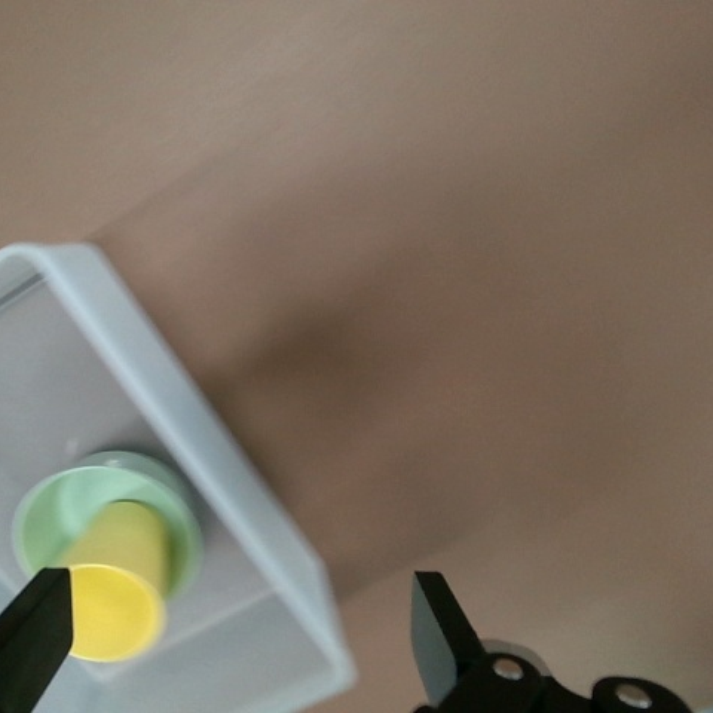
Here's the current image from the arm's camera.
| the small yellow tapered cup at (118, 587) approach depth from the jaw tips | 17.6 centimeters |
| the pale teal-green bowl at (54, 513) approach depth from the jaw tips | 25.1 centimeters |
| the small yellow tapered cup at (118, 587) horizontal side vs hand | left |
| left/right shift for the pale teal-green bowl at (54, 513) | left 15.7 centimeters |
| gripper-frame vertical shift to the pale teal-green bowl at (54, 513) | down 7.0 centimeters |
